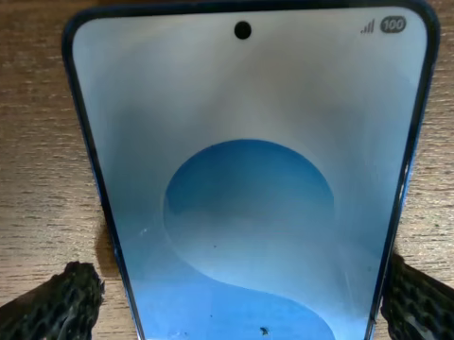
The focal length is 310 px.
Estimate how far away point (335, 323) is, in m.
0.097
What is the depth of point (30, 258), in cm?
10.1
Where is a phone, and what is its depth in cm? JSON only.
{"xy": [250, 99], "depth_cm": 7.0}
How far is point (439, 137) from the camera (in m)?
0.078
